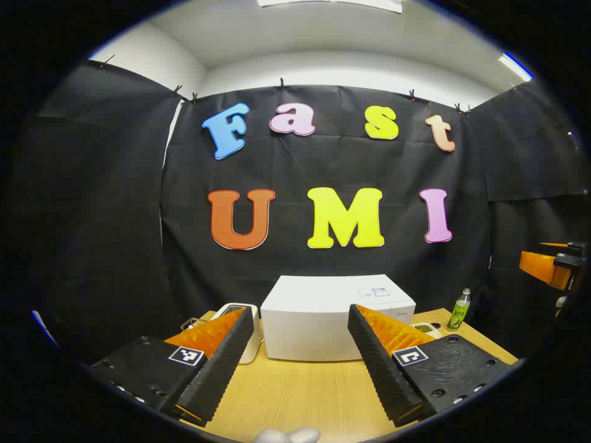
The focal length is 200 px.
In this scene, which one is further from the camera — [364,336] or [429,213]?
[429,213]

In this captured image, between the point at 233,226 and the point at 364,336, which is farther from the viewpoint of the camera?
the point at 233,226

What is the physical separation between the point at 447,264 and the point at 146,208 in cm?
141.8

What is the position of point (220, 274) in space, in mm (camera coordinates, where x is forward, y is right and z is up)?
(791, -333, -260)

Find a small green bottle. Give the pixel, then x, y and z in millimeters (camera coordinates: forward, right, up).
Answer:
(458, 309), at (425, 548, -341)

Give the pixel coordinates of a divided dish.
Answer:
[427,329]

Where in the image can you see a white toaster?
(252, 342)

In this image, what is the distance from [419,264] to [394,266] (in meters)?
0.131

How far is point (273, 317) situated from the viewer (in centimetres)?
41.5

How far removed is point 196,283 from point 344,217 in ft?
2.482

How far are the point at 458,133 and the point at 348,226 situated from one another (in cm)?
93.0

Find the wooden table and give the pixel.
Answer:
(295, 394)

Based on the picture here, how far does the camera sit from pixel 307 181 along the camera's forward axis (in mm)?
825

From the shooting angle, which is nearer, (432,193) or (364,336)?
(364,336)

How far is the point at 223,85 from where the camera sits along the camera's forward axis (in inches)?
33.56

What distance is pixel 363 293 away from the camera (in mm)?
481

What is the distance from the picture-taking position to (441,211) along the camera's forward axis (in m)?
0.749

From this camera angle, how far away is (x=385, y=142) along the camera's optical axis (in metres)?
0.817

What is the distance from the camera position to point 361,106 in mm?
827

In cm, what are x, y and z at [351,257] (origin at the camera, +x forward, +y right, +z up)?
(80.4, 24.0, -17.5)

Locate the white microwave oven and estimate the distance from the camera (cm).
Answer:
(320, 316), 40.0 cm

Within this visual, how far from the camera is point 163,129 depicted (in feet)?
2.393
